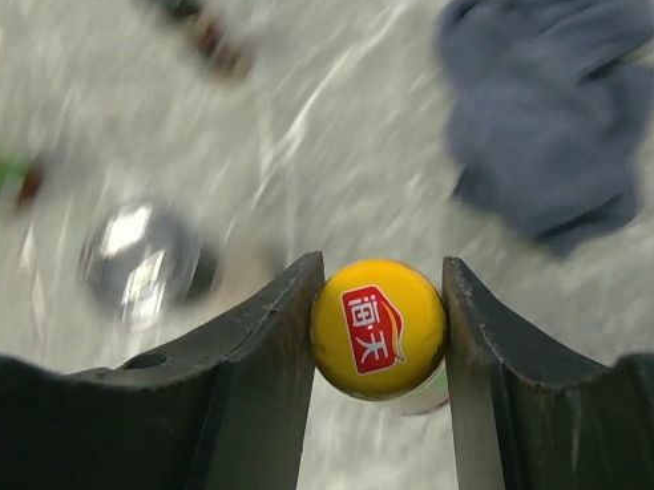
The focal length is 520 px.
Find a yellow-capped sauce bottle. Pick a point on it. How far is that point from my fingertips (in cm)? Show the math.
Where the fingertips would meet: pixel (380, 268), depth ≈ 14.9 cm
Yellow-capped sauce bottle: pixel (376, 332), depth ≈ 12.0 cm
Forward = object depth - fingertip depth = 12.0 - 14.9 = -2.9 cm
Right of the fingertips ≈ 0.0 cm
Down from the fingertips ≈ 1.1 cm
Distance = √(forward² + right² + down²) = √((-2.9)² + 0.0² + 1.1²) = 3.1 cm
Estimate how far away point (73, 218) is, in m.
0.413
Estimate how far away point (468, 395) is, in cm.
8.4
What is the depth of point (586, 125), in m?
0.342
